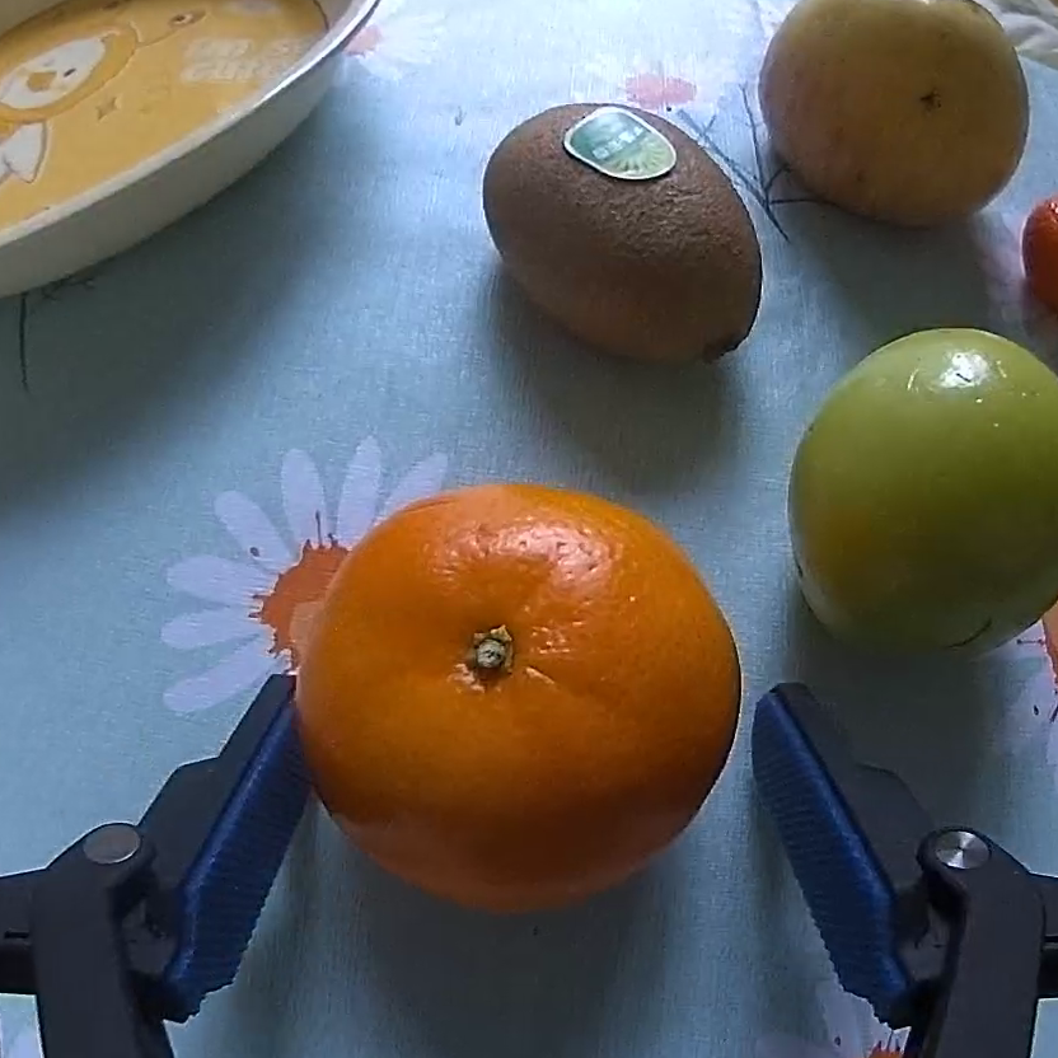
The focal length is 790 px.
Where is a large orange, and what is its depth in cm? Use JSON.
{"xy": [519, 691], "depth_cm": 8.3}
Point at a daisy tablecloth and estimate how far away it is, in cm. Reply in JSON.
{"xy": [37, 474], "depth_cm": 13.9}
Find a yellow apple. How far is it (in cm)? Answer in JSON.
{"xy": [895, 93], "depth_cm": 14.7}
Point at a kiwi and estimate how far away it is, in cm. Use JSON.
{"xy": [622, 233], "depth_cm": 13.4}
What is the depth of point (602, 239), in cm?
13.5
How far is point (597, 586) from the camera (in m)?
0.089
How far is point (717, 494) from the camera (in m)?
0.146
